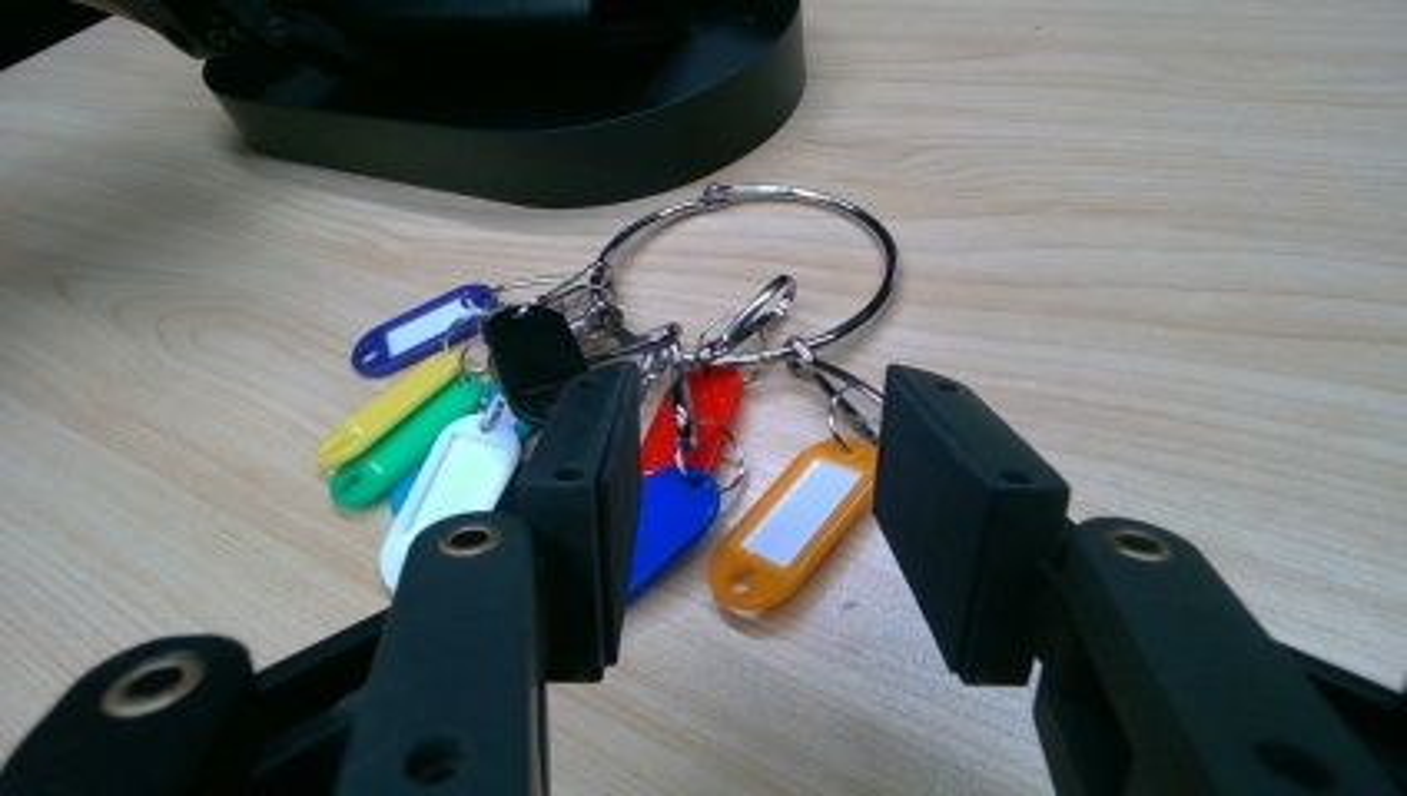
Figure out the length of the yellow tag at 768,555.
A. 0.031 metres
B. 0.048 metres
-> B
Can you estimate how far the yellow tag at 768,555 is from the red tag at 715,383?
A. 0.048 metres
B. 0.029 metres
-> A
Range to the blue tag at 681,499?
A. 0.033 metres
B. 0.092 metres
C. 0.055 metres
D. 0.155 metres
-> D
